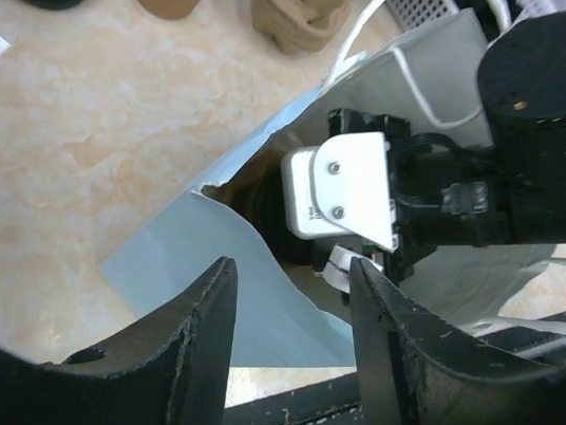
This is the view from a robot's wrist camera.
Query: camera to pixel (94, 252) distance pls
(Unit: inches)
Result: approximately 15.5 in
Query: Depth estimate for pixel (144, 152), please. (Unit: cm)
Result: approximately 43.8 cm
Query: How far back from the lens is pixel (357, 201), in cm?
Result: approximately 20.1 cm
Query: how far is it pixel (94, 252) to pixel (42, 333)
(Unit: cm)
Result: approximately 7.5 cm
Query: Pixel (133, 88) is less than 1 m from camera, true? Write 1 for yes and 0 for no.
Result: 1
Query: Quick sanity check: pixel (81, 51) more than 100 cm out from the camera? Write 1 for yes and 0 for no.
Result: 0
